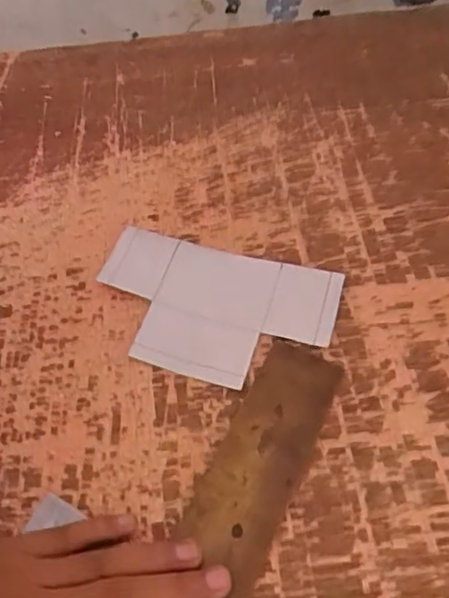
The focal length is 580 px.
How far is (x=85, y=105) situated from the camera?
0.56 m

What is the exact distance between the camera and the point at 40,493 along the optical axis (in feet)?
1.14

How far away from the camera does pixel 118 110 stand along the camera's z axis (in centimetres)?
55.0

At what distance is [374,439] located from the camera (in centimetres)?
36.4

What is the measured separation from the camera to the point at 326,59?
605mm

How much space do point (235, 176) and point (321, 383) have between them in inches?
7.79

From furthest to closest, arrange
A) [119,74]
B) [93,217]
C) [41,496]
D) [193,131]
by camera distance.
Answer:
[119,74] > [193,131] > [93,217] > [41,496]

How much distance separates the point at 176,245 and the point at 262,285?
0.08 metres

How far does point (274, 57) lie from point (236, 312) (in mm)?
330

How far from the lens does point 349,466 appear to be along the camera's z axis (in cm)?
35.6

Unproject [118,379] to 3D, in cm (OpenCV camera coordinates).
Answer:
(-7.0, 5.2, 38.7)

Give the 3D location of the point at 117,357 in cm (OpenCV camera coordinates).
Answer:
(-7.3, 3.9, 39.6)

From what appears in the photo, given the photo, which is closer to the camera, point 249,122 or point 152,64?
point 249,122

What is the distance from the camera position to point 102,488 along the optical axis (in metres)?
0.35

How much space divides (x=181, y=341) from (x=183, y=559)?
0.13 m

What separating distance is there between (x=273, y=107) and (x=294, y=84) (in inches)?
1.52

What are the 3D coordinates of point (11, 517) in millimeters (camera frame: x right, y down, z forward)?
(-122, 124, 340)

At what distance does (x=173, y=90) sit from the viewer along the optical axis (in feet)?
1.88

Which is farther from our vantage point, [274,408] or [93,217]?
[93,217]

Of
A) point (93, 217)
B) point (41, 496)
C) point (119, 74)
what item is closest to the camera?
point (41, 496)

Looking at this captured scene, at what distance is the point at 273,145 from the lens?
20.25 inches

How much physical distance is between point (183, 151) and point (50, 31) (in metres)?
0.66

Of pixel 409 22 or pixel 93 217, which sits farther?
pixel 409 22
